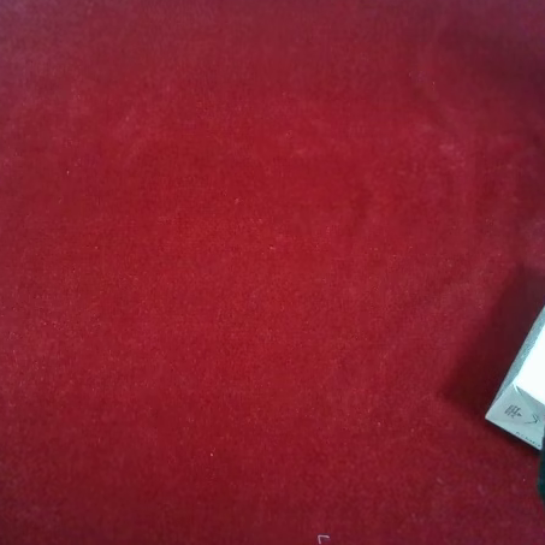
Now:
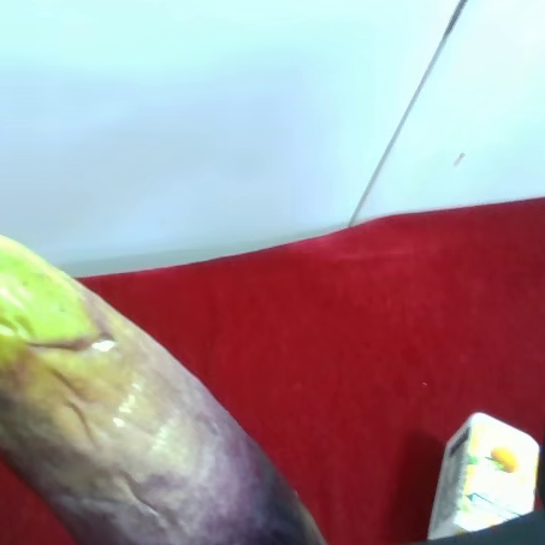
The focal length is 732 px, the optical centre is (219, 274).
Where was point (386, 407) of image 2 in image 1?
out of view
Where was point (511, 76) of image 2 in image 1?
out of view
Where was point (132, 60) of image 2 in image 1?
out of view
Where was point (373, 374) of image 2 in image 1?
out of view
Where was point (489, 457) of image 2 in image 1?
out of view
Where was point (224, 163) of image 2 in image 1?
out of view
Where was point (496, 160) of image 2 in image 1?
out of view
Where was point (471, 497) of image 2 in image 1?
out of view
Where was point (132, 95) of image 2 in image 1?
out of view
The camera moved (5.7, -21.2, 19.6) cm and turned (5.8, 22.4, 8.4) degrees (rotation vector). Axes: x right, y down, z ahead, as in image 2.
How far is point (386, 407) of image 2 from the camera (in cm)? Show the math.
Match in image 1: out of view, so can't triangulate
Depth ≈ 46.0 cm
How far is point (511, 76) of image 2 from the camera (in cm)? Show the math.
Match in image 1: out of view, so can't triangulate
Depth ≈ 49.8 cm
